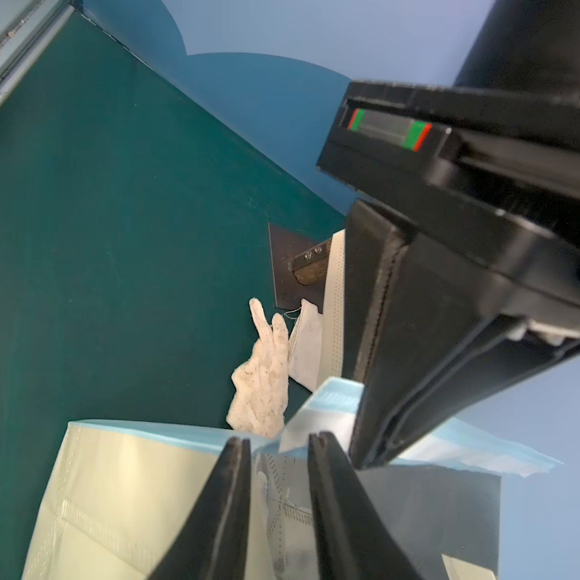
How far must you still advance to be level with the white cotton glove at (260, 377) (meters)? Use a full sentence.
The remaining forward travel before the fingers are even with the white cotton glove at (260, 377) is 0.274 m.
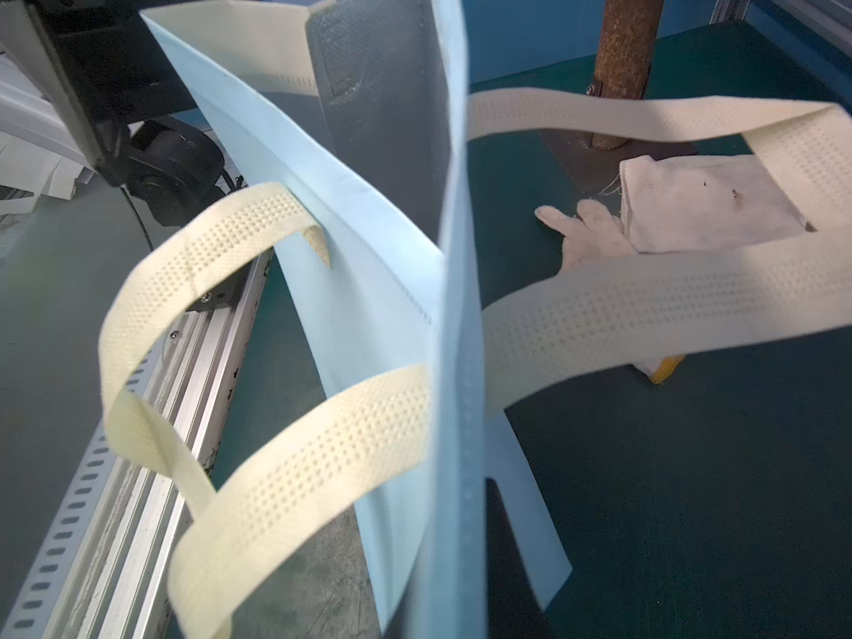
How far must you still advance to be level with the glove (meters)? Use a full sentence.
The remaining forward travel before the fingers are even with the glove is 0.308 m.
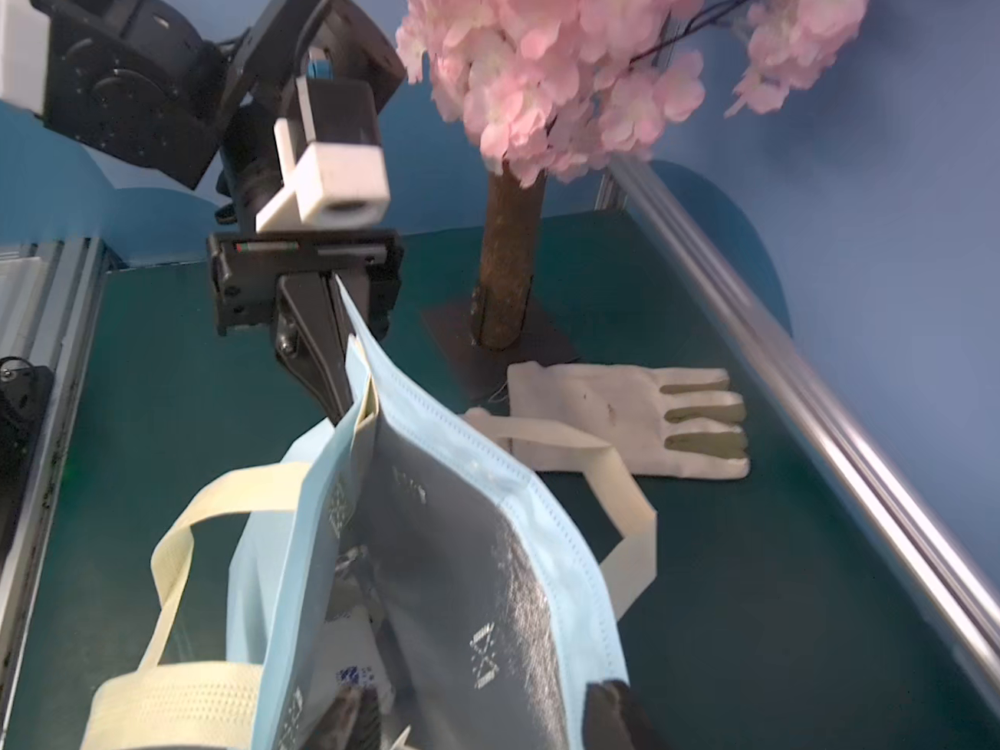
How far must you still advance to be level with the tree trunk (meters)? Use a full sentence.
The remaining forward travel before the fingers are even with the tree trunk is 0.432 m.
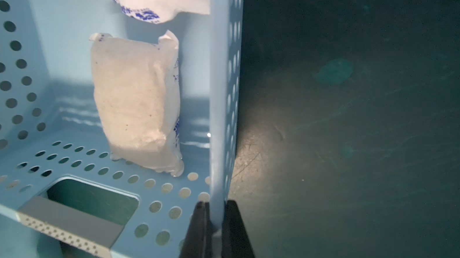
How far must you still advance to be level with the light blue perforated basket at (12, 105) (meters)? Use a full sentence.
The remaining forward travel before the fingers are even with the light blue perforated basket is 0.085 m.
